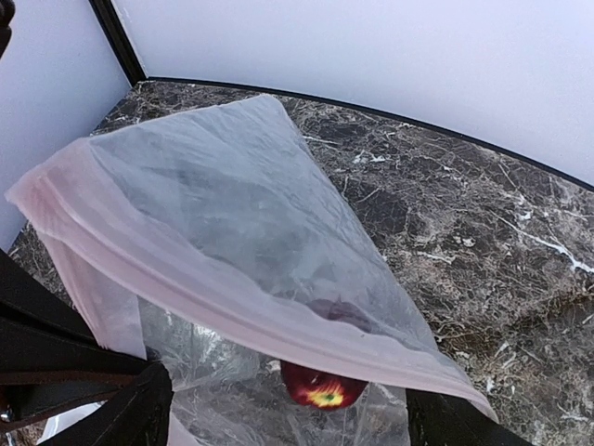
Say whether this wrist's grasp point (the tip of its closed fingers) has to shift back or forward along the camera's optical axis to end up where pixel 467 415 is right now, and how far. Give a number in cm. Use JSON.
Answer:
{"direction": "back", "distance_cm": 3.4}

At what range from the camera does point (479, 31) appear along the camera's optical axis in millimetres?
298

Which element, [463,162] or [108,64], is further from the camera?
[108,64]

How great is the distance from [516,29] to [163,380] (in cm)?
46.7

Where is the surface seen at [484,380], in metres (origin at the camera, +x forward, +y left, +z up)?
(0.255, -0.200, -0.160)

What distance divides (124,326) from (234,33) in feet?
1.650

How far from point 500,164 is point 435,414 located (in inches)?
16.92

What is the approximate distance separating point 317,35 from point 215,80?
0.238m

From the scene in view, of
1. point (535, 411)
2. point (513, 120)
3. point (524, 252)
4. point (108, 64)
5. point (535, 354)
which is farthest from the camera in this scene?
point (108, 64)

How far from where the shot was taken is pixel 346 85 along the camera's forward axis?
465 millimetres

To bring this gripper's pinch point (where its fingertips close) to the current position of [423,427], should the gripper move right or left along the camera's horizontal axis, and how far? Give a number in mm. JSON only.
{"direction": "right", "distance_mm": 42}

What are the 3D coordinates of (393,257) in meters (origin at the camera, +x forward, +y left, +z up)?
(0.335, -0.115, -0.037)

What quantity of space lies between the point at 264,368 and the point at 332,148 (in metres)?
0.289

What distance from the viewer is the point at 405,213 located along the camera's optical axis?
1.183 ft

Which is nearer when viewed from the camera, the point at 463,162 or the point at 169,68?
the point at 463,162

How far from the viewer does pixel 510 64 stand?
0.310 m

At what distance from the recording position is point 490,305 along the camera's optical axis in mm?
293

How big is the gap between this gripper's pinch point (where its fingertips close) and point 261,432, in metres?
0.224

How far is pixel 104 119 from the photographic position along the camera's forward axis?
533 mm

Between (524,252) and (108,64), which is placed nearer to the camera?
(524,252)

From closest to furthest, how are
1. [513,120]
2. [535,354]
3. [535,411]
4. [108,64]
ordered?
[535,411] → [535,354] → [513,120] → [108,64]

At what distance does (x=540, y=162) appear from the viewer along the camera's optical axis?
39.5 centimetres

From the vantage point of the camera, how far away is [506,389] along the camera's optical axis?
0.245 meters

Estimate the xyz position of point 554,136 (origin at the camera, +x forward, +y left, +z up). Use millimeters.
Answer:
(349, -401, 131)

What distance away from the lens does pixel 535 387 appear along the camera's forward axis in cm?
23.7

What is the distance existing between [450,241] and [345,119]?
0.758 ft

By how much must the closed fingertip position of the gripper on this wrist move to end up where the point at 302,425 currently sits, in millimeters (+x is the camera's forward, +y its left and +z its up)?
(167, -13, -139)
